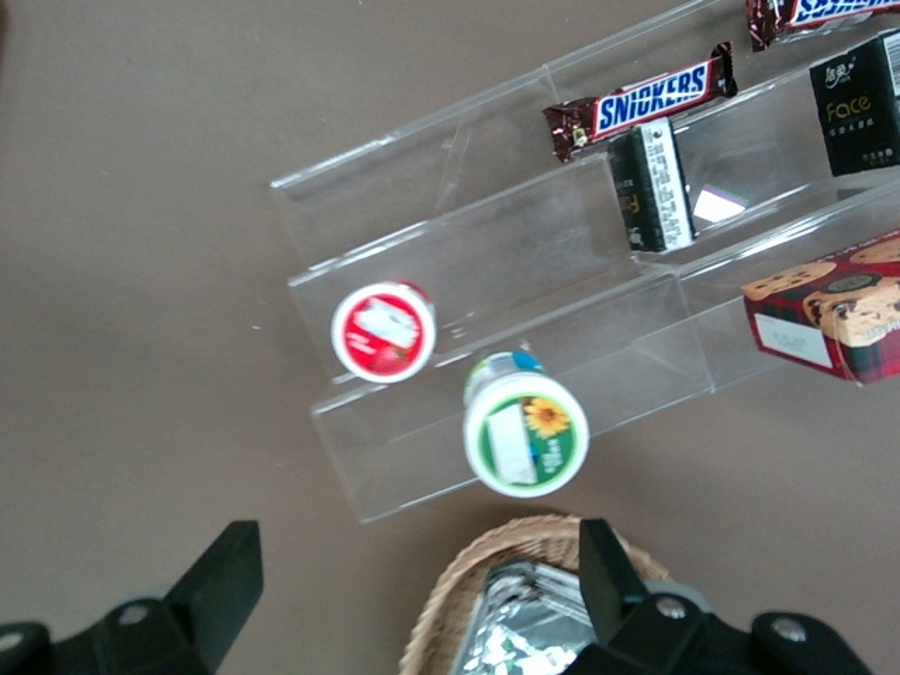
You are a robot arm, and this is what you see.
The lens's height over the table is 18.2 in.
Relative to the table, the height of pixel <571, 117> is 1.6 in.
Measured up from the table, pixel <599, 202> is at 3.3 in.
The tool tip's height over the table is 12.5 in.
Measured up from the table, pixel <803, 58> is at 0.8 in.
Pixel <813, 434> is 0.0 in above the table.
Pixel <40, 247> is 0.0 in above the table.
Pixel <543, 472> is 9.2 in above the table.
